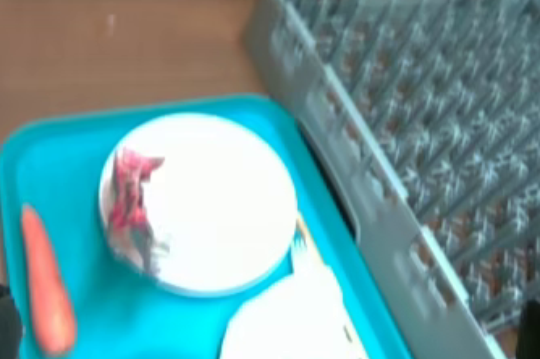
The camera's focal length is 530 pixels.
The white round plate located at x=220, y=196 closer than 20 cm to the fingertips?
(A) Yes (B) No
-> (B)
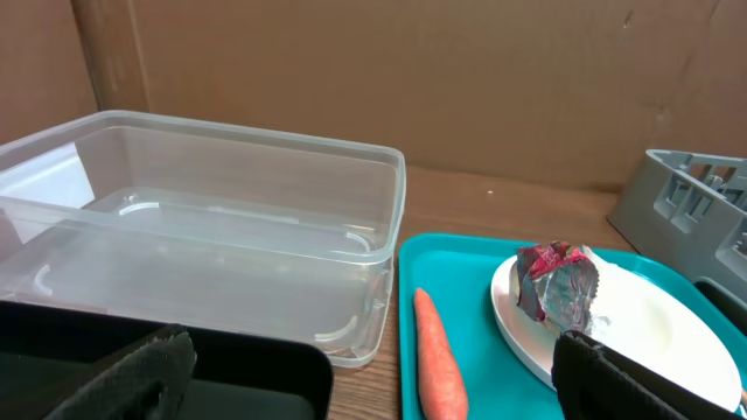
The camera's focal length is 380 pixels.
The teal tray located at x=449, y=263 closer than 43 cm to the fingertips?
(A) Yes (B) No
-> (A)
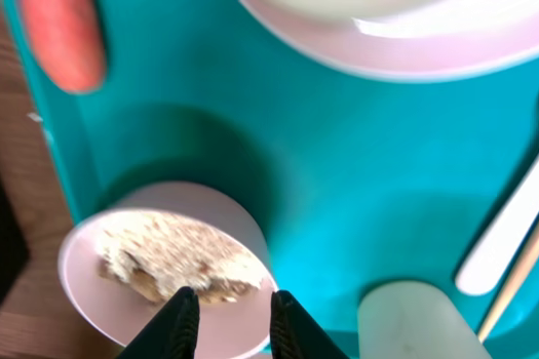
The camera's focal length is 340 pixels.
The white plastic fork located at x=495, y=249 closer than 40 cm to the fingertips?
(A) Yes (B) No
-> (A)
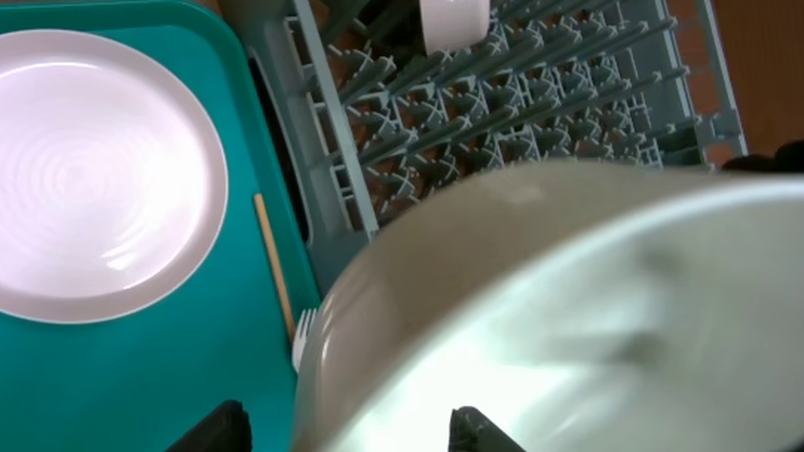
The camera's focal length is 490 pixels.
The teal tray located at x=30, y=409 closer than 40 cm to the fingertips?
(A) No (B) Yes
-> (B)
